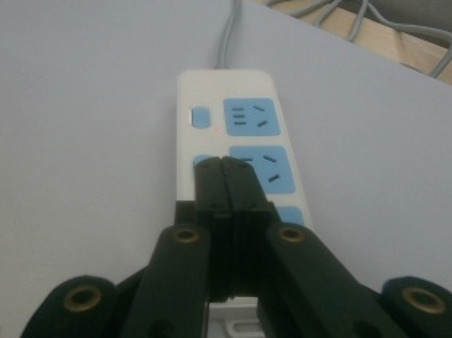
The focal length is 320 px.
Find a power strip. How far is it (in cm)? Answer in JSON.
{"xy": [230, 117], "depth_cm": 20.8}
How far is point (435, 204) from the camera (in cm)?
20.8
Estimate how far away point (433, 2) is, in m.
0.398
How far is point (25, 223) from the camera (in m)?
0.194
